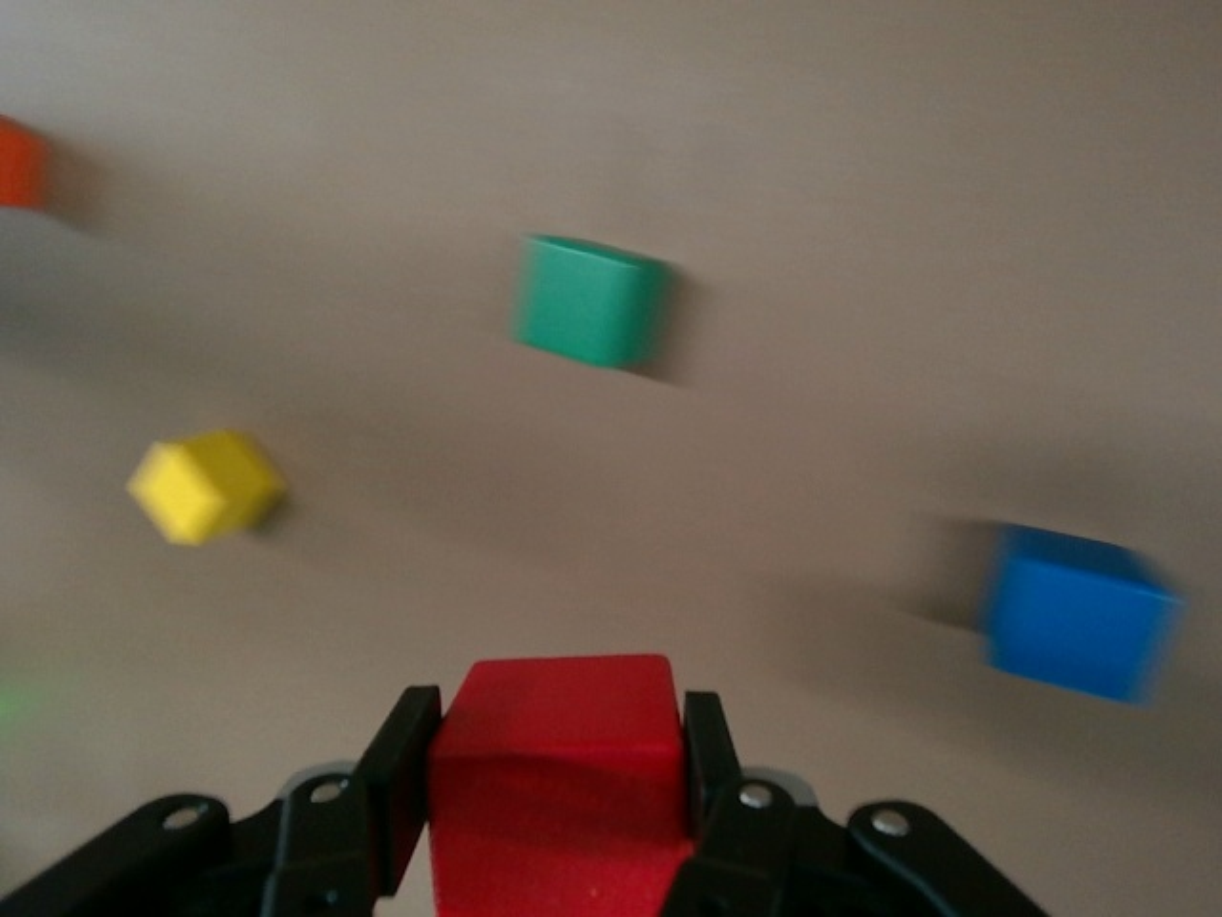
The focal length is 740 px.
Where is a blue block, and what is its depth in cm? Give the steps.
Pixel: (1079, 619)
Opposite edges: (1063, 686), (1097, 543)
Size in pixels = √((1097 − 1063)² + (686 − 543)²) = 147 px
Physical size ≈ 6.1 cm
Depth = focal length × physical size ÷ size in pixels = 740 × 6.1 ÷ 147 = 30.7 cm
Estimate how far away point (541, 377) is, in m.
0.39
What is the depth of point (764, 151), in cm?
32.7
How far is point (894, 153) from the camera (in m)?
0.31
